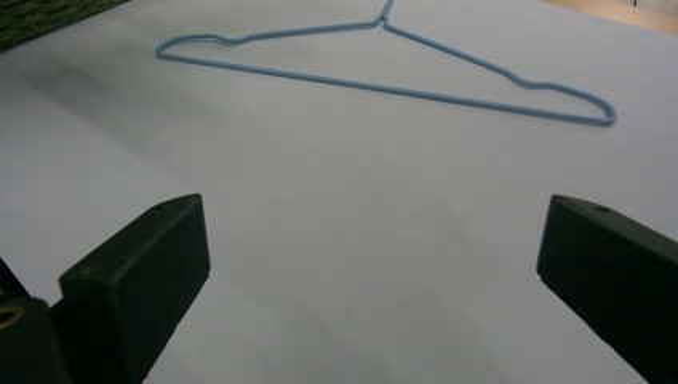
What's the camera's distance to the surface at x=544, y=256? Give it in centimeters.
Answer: 9.1
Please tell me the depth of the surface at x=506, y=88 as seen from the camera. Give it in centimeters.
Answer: 29.4
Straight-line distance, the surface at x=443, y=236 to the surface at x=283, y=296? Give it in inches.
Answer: 4.0
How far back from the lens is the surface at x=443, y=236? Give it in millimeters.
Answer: 213
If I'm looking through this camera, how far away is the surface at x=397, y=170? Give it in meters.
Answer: 0.244
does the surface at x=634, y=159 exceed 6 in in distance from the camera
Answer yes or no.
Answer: Yes.
